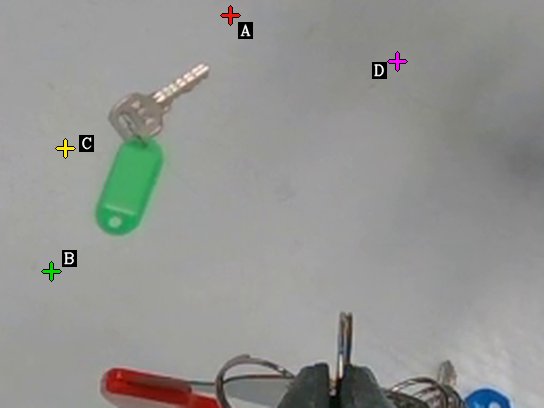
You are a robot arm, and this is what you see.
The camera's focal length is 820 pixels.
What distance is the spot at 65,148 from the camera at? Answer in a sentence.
Looking through the camera, the spot at 65,148 is about 0.402 meters away.
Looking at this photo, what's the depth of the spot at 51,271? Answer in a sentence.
Relative to the camera, the spot at 51,271 sits at a depth of 0.378 meters.
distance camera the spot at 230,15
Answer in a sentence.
The depth at the spot at 230,15 is 0.419 meters.
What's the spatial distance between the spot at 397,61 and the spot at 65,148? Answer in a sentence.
A string stretched from the spot at 397,61 to the spot at 65,148 would measure 0.163 meters.
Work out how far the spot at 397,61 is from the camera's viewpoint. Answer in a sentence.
The estimated depth of the spot at 397,61 from the camera is 0.397 meters.
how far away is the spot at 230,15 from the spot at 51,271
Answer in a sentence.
Taking depth into account, the spot at 51,271 and the spot at 230,15 are 0.153 meters apart.
